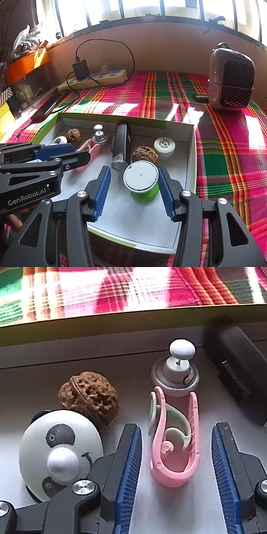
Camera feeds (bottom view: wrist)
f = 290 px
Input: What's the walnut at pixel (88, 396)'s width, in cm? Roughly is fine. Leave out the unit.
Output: 3
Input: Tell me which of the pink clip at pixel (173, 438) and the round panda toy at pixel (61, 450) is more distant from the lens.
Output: pink clip
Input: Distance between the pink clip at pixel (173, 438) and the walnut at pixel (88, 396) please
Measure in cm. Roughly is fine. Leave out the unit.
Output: 4
